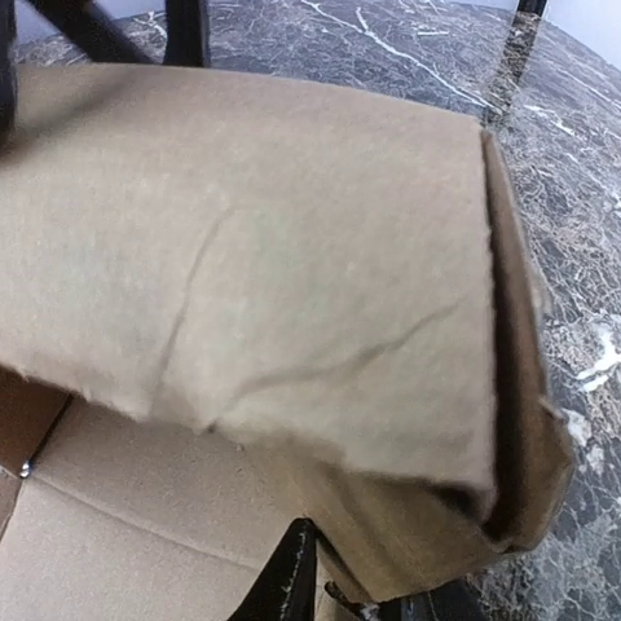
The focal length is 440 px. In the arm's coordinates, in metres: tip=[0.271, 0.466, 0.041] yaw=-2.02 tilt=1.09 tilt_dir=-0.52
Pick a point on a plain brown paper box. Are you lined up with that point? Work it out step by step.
Plain brown paper box: pixel (133, 520)
Going straight down, the gripper lands at: (348, 549)
Gap right in the picture ≈ -0.066 m
Gap up in the picture ≈ 0.003 m
Picture right, in the arm's axes = (cos(yaw), sin(yaw)) = (cos(-2.02), sin(-2.02)) = (-0.434, -0.901)
Picture up, in the arm's axes = (-sin(yaw), cos(yaw)) = (0.901, -0.434)
Move = gap right × picture right + gap up × picture up = -0.066 × (-0.434, -0.901) + 0.003 × (0.901, -0.434) = (0.031, 0.058) m
New position = tip + move = (0.271, 0.466) + (0.031, 0.058) = (0.302, 0.524) m
Length of the move = √(0.031² + 0.058²) = 0.066 m
Lined up (within 0.02 m)? 0.066 ≥ 0.02, so no
